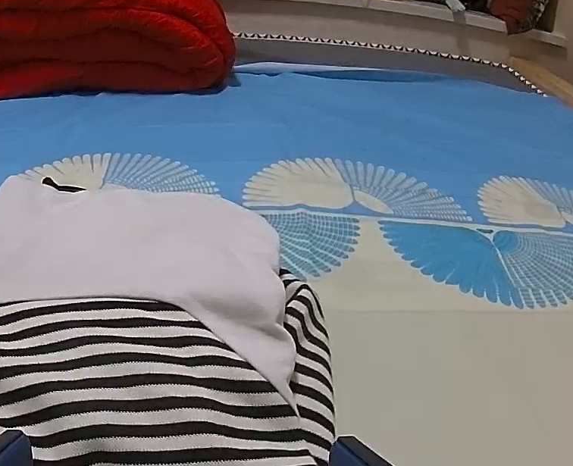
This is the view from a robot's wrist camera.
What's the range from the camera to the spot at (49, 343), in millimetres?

318

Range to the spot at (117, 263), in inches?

14.9

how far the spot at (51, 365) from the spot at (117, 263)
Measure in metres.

0.095

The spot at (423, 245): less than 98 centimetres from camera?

yes

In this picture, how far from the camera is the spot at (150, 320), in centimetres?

34.4

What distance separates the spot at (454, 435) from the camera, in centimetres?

36.8

